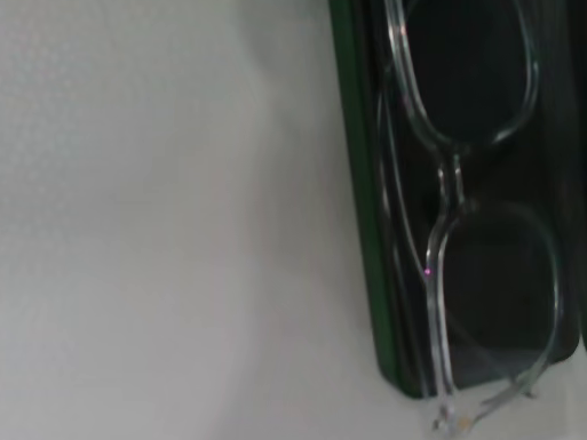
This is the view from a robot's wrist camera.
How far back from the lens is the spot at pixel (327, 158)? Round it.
Maybe 21cm.

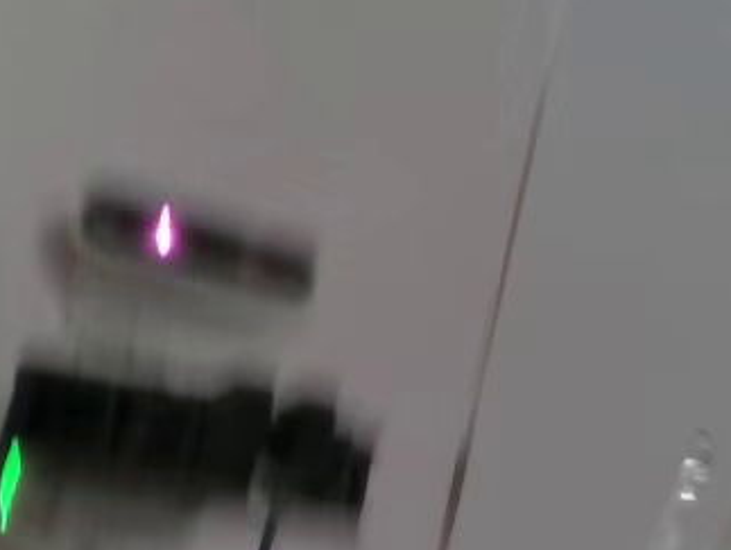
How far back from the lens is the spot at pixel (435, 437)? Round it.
Maybe 74cm.

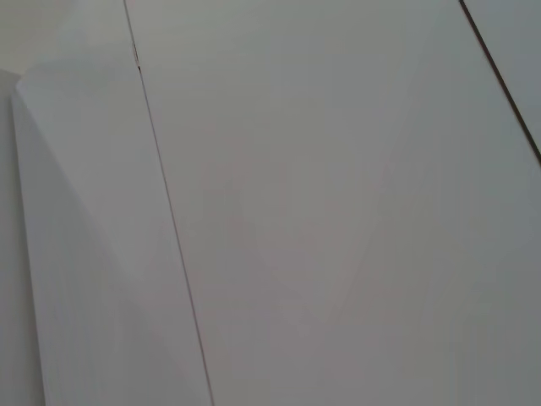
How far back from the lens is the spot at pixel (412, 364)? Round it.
Maybe 47cm.

